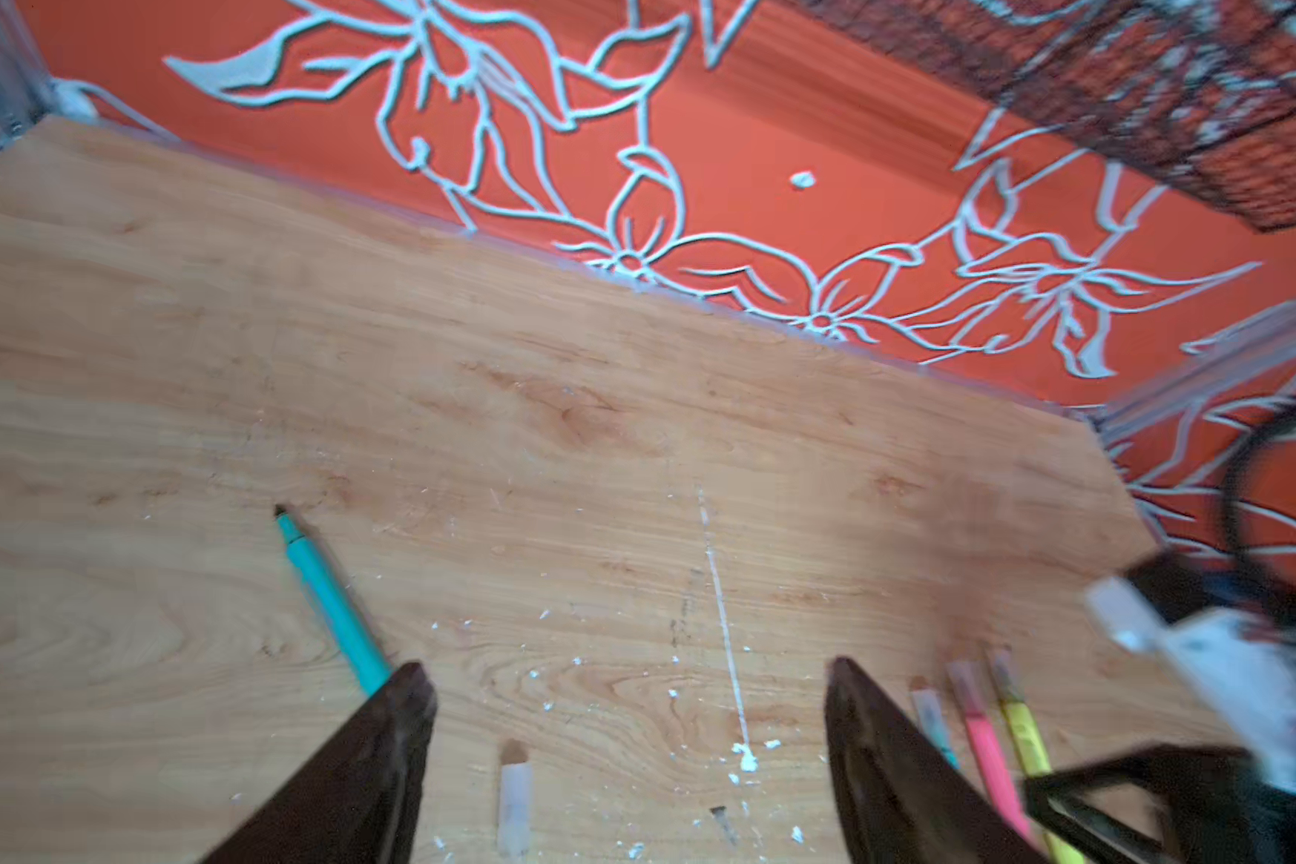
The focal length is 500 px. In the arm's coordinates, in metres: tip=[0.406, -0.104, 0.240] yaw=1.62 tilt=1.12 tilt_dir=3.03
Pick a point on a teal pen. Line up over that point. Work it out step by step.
Teal pen: at (344, 621)
Spot straight below the gripper: (480, 759)
Offset right in the picture ≈ -0.081 m
Offset up in the picture ≈ 0.057 m
Picture right, in the arm's axes = (cos(yaw), sin(yaw)) = (cos(1.62), sin(1.62)) = (-0.049, 0.999)
Picture up, in the arm's axes = (-sin(yaw), cos(yaw)) = (-0.999, -0.049)
Move = offset right × picture right + offset up × picture up = -0.081 × (-0.049, 0.999) + 0.057 × (-0.999, -0.049) = (-0.053, -0.084) m
Goal = tip + move = (0.406, -0.104) + (-0.053, -0.084) = (0.353, -0.188) m
Length of the move = √((-0.053)² + (-0.084)²) = 0.099 m
Lined up to begin with (within 0.02 m)? 0.099 ≥ 0.02, so no
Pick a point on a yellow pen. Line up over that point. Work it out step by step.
Yellow pen: at (1012, 701)
Spot straight below the gripper: (480, 759)
Offset right in the picture ≈ 0.392 m
Offset up in the picture ≈ 0.035 m
Picture right, in the arm's axes = (cos(yaw), sin(yaw)) = (cos(1.62), sin(1.62)) = (-0.049, 0.999)
Picture up, in the arm's axes = (-sin(yaw), cos(yaw)) = (-0.999, -0.049)
Move = offset right × picture right + offset up × picture up = 0.392 × (-0.049, 0.999) + 0.035 × (-0.999, -0.049) = (-0.054, 0.390) m
Goal = tip + move = (0.406, -0.104) + (-0.054, 0.390) = (0.352, 0.286) m
Length of the move = √((-0.054)² + 0.390²) = 0.394 m
Lined up to begin with (within 0.02 m)? 0.394 ≥ 0.02, so no
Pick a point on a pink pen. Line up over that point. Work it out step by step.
Pink pen: at (987, 750)
Spot straight below the gripper: (480, 759)
Offset right in the picture ≈ 0.349 m
Offset up in the picture ≈ 0.005 m
Picture right, in the arm's axes = (cos(yaw), sin(yaw)) = (cos(1.62), sin(1.62)) = (-0.049, 0.999)
Picture up, in the arm's axes = (-sin(yaw), cos(yaw)) = (-0.999, -0.049)
Move = offset right × picture right + offset up × picture up = 0.349 × (-0.049, 0.999) + 0.005 × (-0.999, -0.049) = (-0.022, 0.348) m
Goal = tip + move = (0.406, -0.104) + (-0.022, 0.348) = (0.384, 0.244) m
Length of the move = √((-0.022)² + 0.348²) = 0.349 m
Lined up to begin with (within 0.02 m)? 0.349 ≥ 0.02, so no
